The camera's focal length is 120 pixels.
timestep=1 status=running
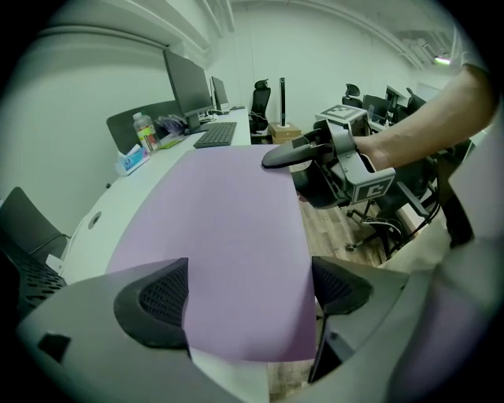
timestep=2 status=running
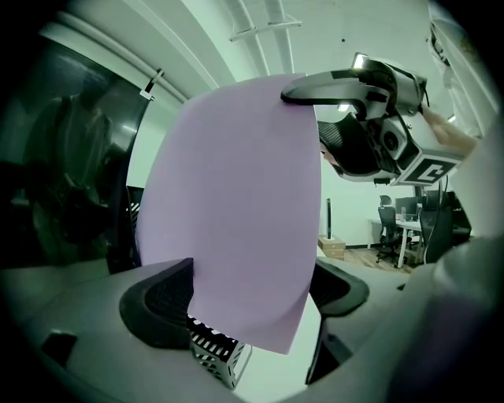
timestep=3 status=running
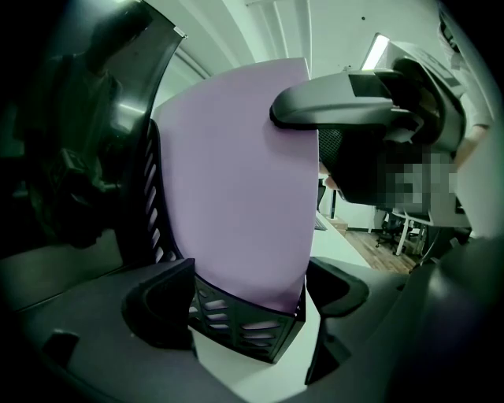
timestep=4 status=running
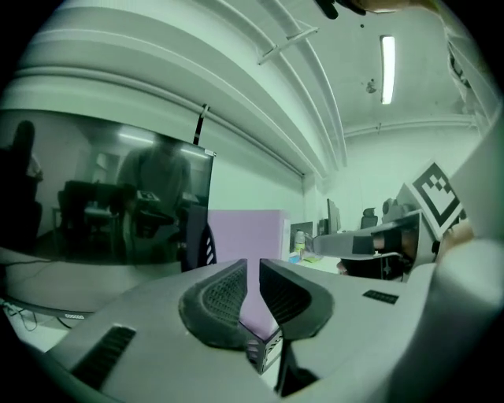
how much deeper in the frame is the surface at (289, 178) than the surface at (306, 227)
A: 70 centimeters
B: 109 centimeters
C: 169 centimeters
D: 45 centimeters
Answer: D
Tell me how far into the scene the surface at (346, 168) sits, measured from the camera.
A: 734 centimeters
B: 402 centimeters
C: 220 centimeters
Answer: C
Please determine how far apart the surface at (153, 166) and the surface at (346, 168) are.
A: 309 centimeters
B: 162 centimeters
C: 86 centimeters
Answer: A
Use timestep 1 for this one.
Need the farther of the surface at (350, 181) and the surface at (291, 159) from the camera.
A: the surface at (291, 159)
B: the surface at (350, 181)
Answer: A
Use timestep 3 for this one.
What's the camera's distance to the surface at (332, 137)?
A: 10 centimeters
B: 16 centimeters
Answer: A
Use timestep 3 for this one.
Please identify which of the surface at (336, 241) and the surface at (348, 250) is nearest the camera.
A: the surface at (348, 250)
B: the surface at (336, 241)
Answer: A
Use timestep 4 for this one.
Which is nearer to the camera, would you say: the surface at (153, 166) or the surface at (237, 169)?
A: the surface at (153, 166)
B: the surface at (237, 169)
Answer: A
